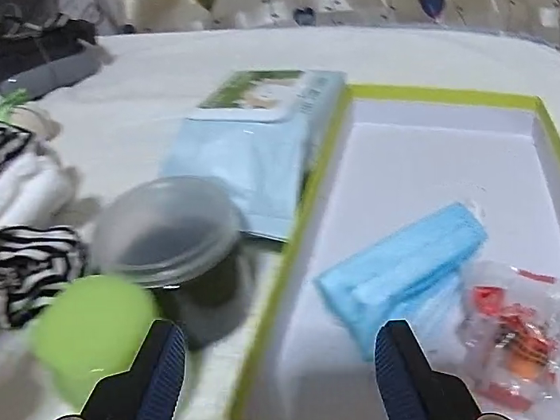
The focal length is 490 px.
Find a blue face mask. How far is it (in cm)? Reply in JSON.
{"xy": [408, 274], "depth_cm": 20.6}
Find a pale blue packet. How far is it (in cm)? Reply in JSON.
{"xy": [258, 152], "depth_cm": 26.0}
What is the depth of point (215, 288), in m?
0.213
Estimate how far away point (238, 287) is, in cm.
23.0
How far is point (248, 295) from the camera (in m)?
0.245
